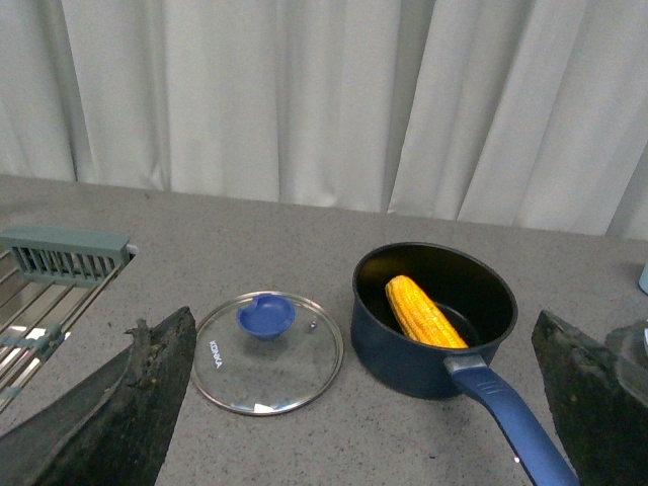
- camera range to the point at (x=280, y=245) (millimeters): 626
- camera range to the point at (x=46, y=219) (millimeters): 655
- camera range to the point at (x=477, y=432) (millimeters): 382
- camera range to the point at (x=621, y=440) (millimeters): 73
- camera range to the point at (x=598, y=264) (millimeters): 640
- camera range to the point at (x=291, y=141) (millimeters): 691
